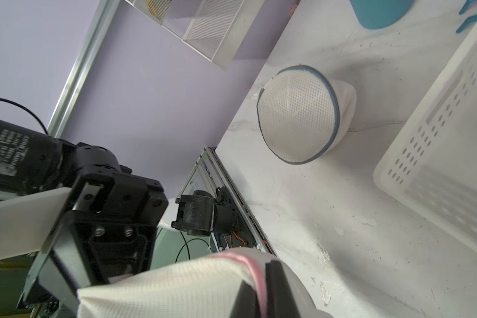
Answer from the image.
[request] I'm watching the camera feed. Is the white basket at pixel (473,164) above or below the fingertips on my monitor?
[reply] Above.
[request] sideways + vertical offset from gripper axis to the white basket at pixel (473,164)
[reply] Right 26.6 cm, down 4.7 cm.
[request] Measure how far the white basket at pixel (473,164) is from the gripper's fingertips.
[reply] 32.1 cm.
